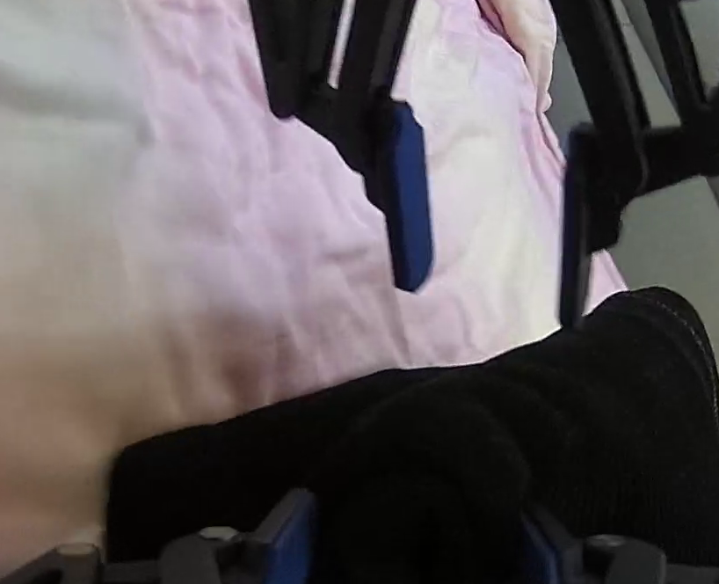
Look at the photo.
Query: What distance separates the spot at x=675, y=275 from the camera? Reply in plain English.
Result: The depth at the spot at x=675, y=275 is 39.9 inches.
Query: How far off is the spot at x=3, y=271 from whoever took this picture? Reply in plain English.
Result: Judging by eye, the spot at x=3, y=271 is 4.9 inches from the camera.
Query: Between the spot at x=194, y=581 and the spot at x=464, y=329, what's closest to the camera? Reply in plain English.
Result: For the spot at x=194, y=581 versus the spot at x=464, y=329, closer to the camera is the spot at x=194, y=581.
Query: What's the camera depth reading for the spot at x=225, y=295? Reply in plain English.
Result: The range from the camera to the spot at x=225, y=295 is 7.3 inches.
Query: The spot at x=612, y=157 — depth? Reply in plain English.
Result: The range from the camera to the spot at x=612, y=157 is 5.6 inches.
Query: Checking: how far is the spot at x=43, y=193 from my camera right now? Reply in plain English.
Result: Measured from the camera, the spot at x=43, y=193 is 5.5 inches away.
